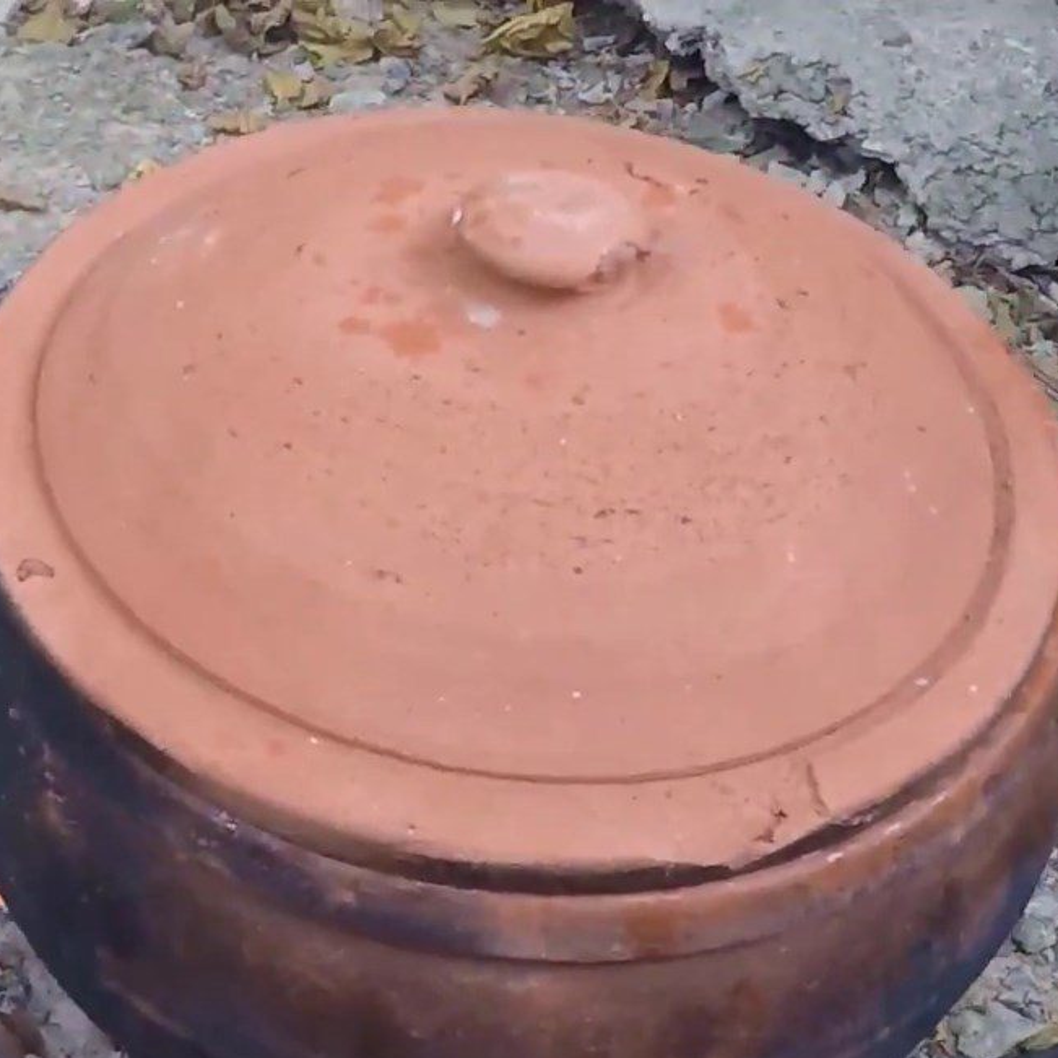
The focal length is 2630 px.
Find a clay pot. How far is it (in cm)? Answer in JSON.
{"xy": [506, 647], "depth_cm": 58.5}
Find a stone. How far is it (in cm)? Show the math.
Location: (990, 1031)
Edge pixels: (958, 1037), (1037, 1024)
Size in the image = √((1037 - 958)² + (1037 - 1024)²) = 80 px
True size ≈ 2.9 cm
Depth = focal length × true size / size in the image = 2630 × 2.9 / 80 = 95.3 cm
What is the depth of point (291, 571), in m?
0.593
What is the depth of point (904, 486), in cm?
62.2
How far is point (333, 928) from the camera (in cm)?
57.7
